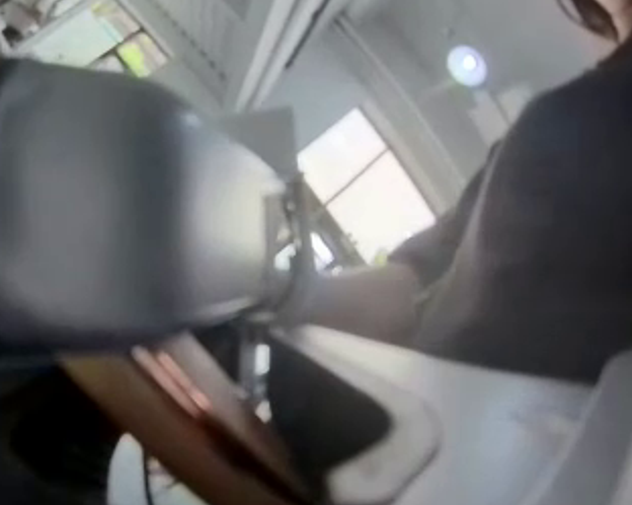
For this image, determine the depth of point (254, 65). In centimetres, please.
Around 261.5cm.
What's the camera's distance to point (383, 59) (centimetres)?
That's 457.9cm.
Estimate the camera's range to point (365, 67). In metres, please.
About 4.648m from the camera.
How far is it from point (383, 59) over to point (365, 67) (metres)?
0.330m or so.
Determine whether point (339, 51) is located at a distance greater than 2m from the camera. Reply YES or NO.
YES
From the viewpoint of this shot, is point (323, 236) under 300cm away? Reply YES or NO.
NO
